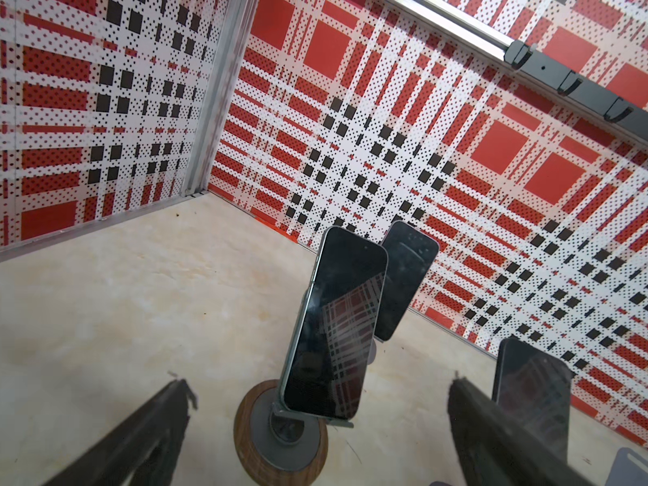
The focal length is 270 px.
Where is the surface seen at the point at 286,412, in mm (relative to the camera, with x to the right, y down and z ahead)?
(-29, 121, 208)

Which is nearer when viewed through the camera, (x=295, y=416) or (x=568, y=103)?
(x=295, y=416)

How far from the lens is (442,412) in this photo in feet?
1.29

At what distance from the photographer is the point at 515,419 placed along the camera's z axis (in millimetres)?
248

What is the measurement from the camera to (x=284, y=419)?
0.850ft

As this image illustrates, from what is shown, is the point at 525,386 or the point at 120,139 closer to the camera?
the point at 525,386

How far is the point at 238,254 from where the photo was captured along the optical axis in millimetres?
461

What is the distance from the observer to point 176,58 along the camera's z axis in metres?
0.43

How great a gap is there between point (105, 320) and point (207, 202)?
0.32m

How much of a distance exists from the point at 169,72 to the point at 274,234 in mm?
316

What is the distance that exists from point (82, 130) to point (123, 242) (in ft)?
0.48

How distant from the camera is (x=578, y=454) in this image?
0.46 m

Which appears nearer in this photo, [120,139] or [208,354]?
[208,354]

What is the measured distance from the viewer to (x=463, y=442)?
88 millimetres

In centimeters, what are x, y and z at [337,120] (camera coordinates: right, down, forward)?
(2.6, -22.9, 54.9)

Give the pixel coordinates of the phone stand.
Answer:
[281, 442]

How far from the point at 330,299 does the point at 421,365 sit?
0.995ft

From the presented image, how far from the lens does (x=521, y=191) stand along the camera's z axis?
1.747 feet
